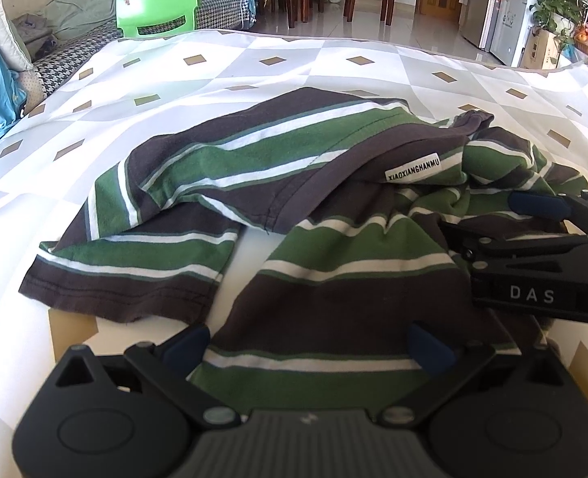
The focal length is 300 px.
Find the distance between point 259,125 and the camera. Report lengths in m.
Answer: 0.195 m
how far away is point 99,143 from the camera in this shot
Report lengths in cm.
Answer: 30.5 cm
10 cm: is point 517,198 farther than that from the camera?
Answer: yep
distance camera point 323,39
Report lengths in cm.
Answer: 64.5 cm
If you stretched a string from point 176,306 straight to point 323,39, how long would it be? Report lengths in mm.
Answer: 740 mm
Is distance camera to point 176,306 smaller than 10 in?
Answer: yep
